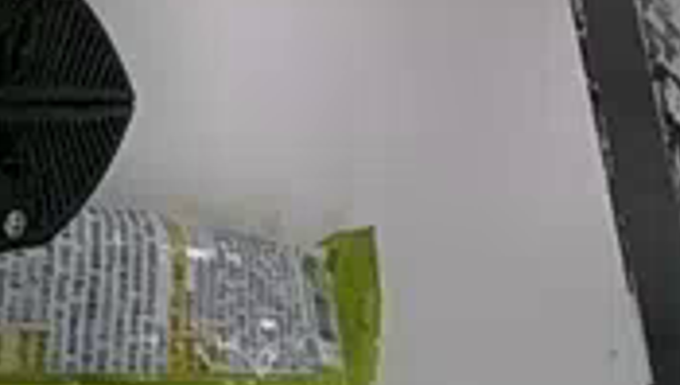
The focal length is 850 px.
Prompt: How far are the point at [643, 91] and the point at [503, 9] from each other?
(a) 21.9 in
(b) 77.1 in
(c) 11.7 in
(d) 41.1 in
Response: b

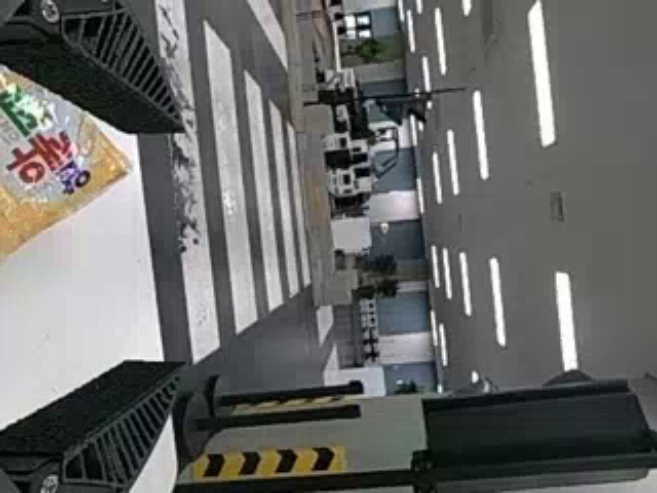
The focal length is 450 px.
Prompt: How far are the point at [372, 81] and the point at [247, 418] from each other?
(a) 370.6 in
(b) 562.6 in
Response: b

